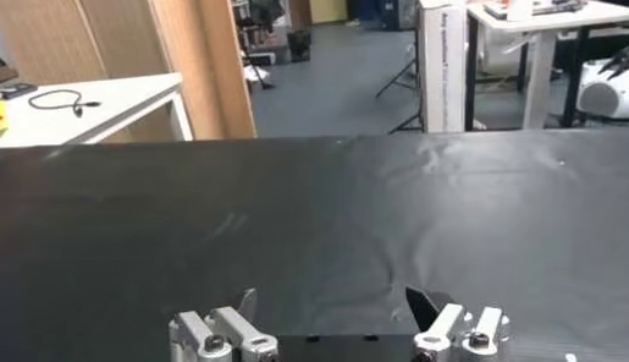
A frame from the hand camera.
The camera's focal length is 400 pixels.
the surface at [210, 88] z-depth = 245.2 centimetres.
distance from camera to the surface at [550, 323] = 27.4 centimetres.
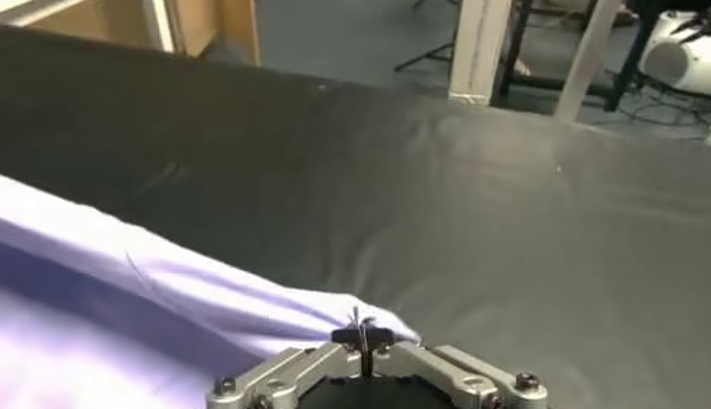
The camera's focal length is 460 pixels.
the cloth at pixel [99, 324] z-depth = 29.8 centimetres.
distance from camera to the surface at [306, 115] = 52.5 centimetres.
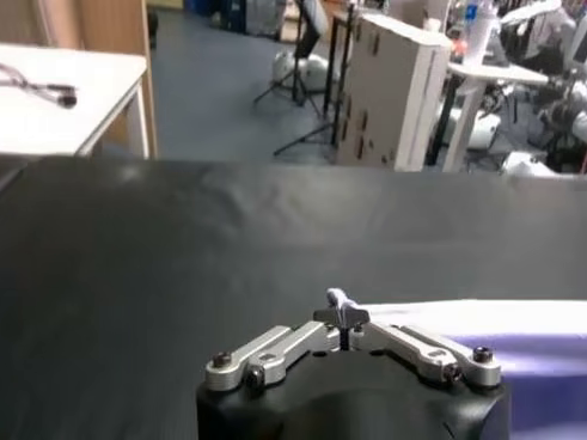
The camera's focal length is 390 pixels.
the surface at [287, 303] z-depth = 34.7 centimetres.
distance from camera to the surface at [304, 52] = 369.0 centimetres.
